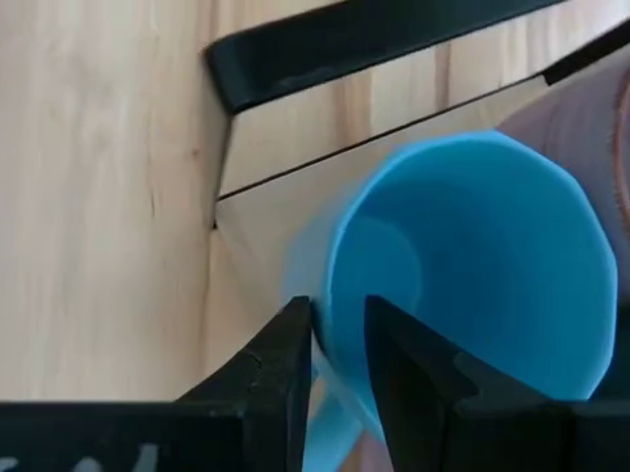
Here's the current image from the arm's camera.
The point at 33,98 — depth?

Approximately 21.5 cm

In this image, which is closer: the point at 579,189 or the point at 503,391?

The point at 503,391

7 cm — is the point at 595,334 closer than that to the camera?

No

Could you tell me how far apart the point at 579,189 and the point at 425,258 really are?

Approximately 6.5 cm

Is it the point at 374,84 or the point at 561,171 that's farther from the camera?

The point at 374,84

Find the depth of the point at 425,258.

Approximately 17.5 cm

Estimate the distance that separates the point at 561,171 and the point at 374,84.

Approximately 16.3 cm

